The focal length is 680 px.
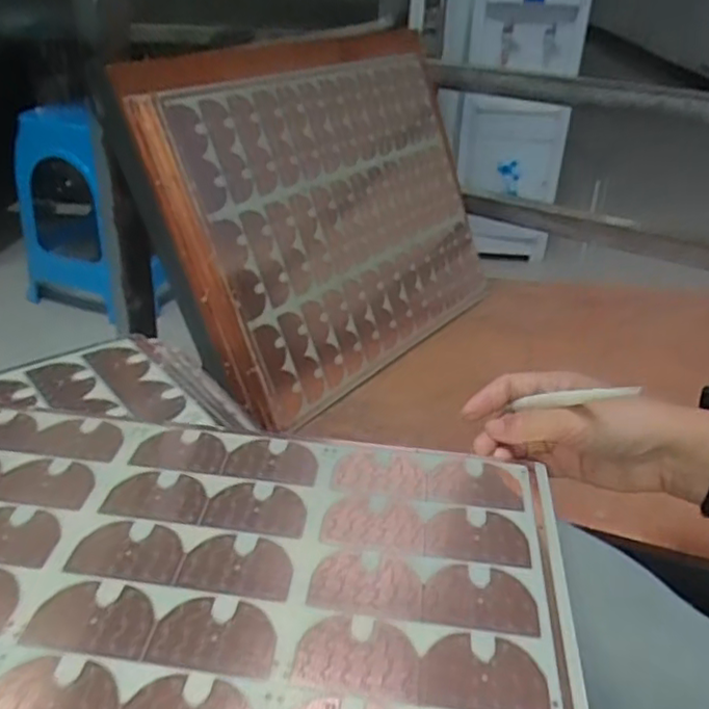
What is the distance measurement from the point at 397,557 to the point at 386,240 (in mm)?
659

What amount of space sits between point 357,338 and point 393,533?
532 mm

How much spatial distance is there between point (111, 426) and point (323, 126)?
577 mm

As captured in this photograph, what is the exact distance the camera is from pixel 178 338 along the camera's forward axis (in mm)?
787

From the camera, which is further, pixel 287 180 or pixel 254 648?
pixel 287 180

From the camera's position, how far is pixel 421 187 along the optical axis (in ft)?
3.448

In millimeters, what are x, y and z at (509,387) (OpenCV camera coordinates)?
(106, 22, 461)

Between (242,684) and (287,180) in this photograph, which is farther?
(287,180)

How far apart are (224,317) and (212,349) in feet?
0.130

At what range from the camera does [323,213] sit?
869mm

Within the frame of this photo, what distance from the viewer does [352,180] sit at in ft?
3.040

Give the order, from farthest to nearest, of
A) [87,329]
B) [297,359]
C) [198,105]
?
[87,329] → [297,359] → [198,105]

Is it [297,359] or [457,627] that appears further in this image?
[297,359]

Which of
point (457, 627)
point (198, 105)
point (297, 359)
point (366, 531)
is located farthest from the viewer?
point (297, 359)

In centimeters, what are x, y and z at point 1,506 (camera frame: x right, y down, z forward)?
(-20.0, 8.6, 38.5)

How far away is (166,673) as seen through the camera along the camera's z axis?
0.997ft

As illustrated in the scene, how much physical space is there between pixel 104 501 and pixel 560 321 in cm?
80.0

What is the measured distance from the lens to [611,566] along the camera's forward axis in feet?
1.384

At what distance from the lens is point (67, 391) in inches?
19.30

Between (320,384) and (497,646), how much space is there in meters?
0.535

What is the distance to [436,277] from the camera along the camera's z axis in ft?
3.445

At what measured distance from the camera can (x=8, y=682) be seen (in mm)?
294

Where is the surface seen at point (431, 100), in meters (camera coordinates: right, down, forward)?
(0.128, -0.419, 1.118)
